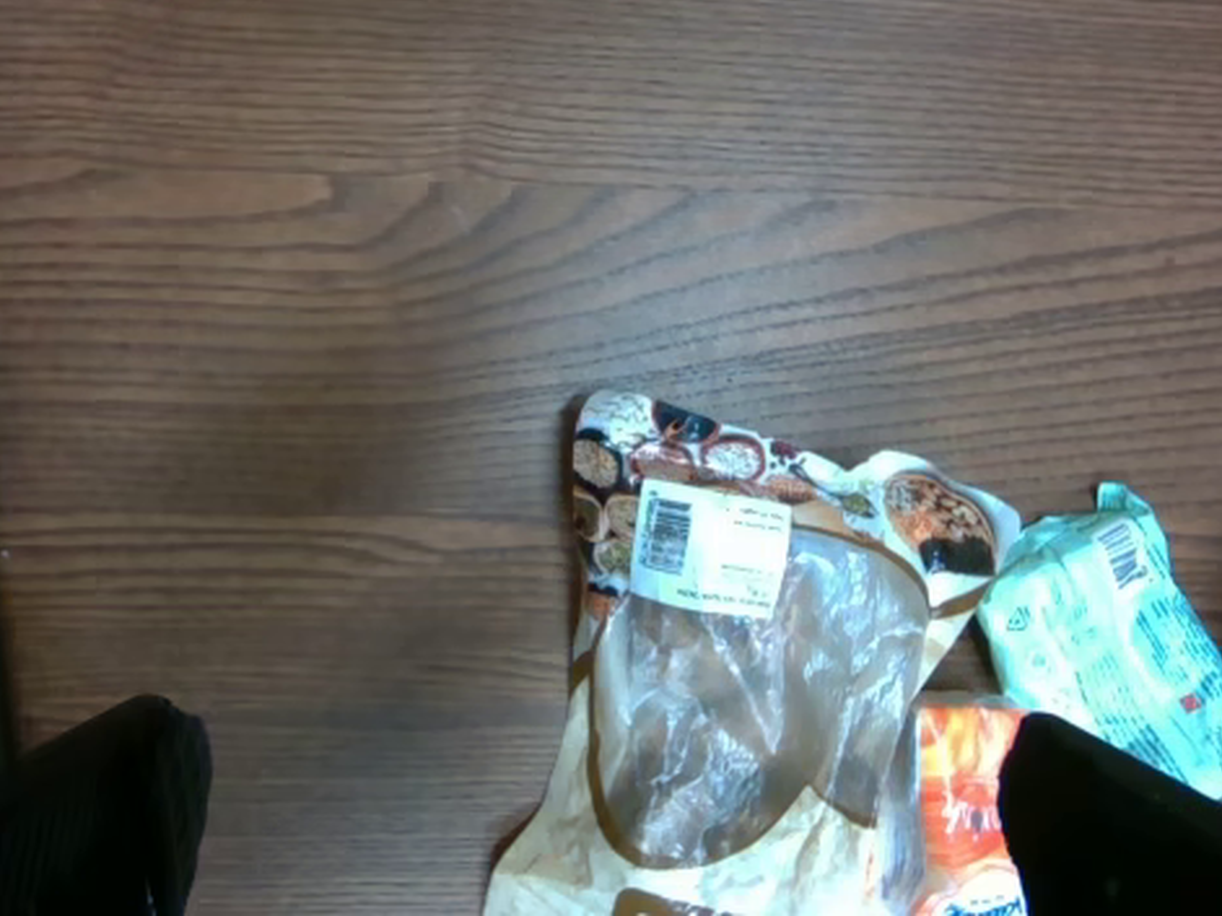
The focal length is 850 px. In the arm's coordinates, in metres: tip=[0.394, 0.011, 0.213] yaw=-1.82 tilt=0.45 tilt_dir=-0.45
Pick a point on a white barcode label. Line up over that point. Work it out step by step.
White barcode label: pixel (712, 538)
Going straight down, the gripper lands at: (538, 533)
Error right in the image ≈ 0.054 m
Error up in the image ≈ 0.004 m
Image right, in the arm's axes = (cos(yaw), sin(yaw)) = (cos(-1.82), sin(-1.82)) = (-0.247, -0.969)
Image up, in the arm's axes = (-sin(yaw), cos(yaw)) = (0.969, -0.247)
Move = error right × image right + error up × image up = 0.054 × (-0.247, -0.969) + 0.004 × (0.969, -0.247) = (-0.009, -0.053) m
New position = tip + move = (0.394, 0.011) + (-0.009, -0.053) = (0.385, -0.042) m
Length of the move = √((-0.009)² + (-0.053)²) = 0.054 m
Lined up already (within 0.02 m)? 0.054 ≥ 0.02, so no
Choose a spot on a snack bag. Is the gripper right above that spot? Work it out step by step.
Snack bag: pixel (782, 566)
Going straight down, the gripper lands at: (538, 533)
Error right in the image ≈ 0.077 m
Error up in the image ≈ -0.005 m
Image right, in the arm's axes = (cos(yaw), sin(yaw)) = (cos(-1.82), sin(-1.82)) = (-0.247, -0.969)
Image up, in the arm's axes = (-sin(yaw), cos(yaw)) = (0.969, -0.247)
Move = error right × image right + error up × image up = 0.077 × (-0.247, -0.969) + (-0.005) × (0.969, -0.247) = (-0.024, -0.073) m
New position = tip + move = (0.394, 0.011) + (-0.024, -0.073) = (0.370, -0.062) m
Length of the move = √((-0.024)² + (-0.073)²) = 0.077 m
Lined up (within 0.02 m)? 0.077 ≥ 0.02, so no
